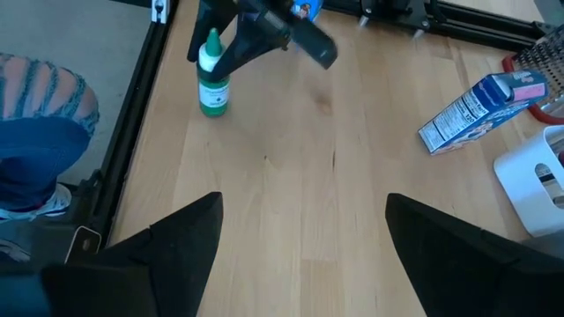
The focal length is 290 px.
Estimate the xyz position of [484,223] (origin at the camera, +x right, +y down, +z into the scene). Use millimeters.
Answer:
(268, 87, 372)

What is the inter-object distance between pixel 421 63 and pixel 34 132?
0.759 metres

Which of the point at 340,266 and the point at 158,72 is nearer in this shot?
the point at 340,266

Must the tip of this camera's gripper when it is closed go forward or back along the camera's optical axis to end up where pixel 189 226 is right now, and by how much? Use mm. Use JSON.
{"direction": "back", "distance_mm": 33}

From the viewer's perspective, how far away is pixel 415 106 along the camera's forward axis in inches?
17.16

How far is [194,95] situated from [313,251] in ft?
0.781

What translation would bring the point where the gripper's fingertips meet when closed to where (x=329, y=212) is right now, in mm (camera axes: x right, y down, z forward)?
(46, 46, 224)

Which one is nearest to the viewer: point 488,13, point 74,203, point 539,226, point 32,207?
point 74,203

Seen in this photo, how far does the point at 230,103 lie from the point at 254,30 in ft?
0.459

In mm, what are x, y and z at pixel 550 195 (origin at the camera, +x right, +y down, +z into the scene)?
(329, 46, 345)

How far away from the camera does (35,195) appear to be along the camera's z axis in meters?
0.770

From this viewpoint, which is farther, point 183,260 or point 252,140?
point 252,140

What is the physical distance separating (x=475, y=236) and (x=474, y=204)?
38.0 centimetres

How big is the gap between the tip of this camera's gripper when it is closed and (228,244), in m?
0.210

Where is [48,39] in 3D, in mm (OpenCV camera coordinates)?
(-1057, -539, 1293)

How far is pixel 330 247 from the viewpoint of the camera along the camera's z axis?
0.315 m

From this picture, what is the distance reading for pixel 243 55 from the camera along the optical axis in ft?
0.851

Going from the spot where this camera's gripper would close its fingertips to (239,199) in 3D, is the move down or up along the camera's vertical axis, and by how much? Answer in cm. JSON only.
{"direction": "down", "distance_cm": 2.8}

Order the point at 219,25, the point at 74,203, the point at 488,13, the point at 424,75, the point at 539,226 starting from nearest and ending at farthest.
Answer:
the point at 74,203
the point at 219,25
the point at 539,226
the point at 424,75
the point at 488,13

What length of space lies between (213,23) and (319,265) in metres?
0.267

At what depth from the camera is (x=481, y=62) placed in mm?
521

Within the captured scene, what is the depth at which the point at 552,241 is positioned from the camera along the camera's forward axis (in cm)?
32.5

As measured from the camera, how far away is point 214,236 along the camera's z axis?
96mm

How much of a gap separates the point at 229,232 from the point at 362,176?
0.178m

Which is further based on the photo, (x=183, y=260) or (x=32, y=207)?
(x=32, y=207)

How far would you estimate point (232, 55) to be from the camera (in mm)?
260

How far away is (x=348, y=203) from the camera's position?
343 mm
